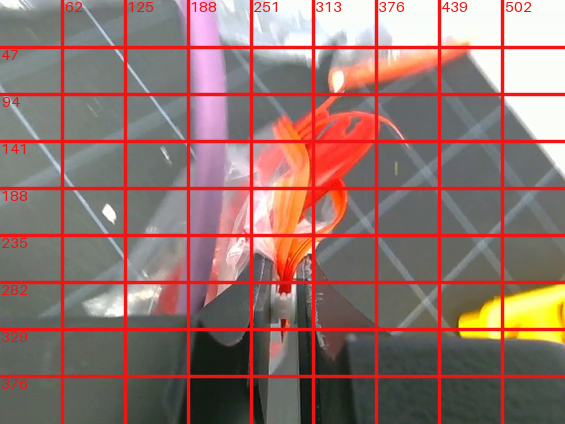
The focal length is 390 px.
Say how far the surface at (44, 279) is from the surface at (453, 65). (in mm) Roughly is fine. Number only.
534

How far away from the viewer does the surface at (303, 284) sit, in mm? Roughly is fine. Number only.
106

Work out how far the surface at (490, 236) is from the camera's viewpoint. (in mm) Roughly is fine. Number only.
460

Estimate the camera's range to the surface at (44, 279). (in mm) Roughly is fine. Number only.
322

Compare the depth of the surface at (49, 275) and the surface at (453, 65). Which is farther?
surface at (453, 65)

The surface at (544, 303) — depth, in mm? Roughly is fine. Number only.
382

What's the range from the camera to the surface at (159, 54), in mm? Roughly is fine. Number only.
402

